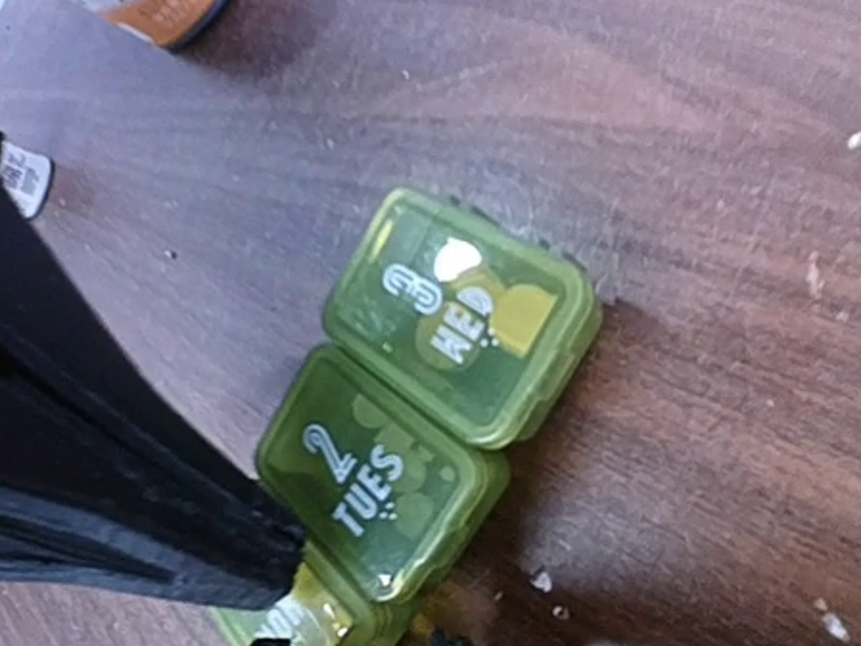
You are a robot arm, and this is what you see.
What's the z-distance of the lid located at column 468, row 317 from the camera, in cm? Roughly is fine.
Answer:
10 cm.
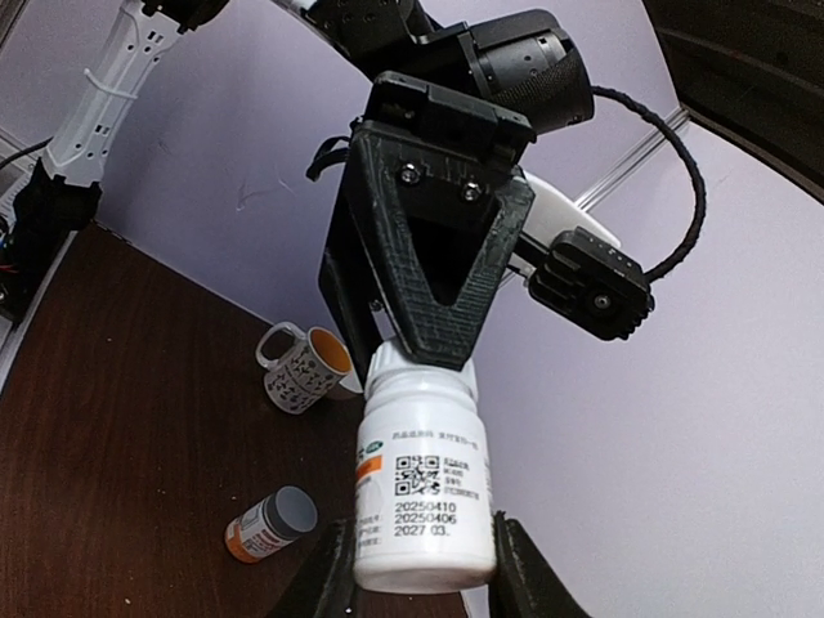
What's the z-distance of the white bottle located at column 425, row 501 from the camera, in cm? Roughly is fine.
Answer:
8 cm.
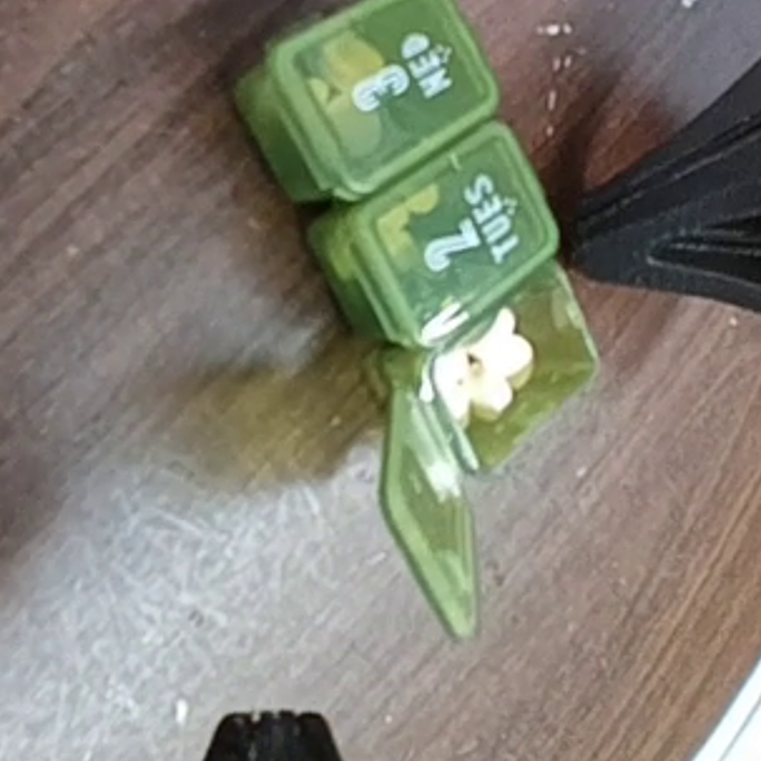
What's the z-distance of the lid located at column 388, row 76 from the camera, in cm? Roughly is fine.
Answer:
14 cm.
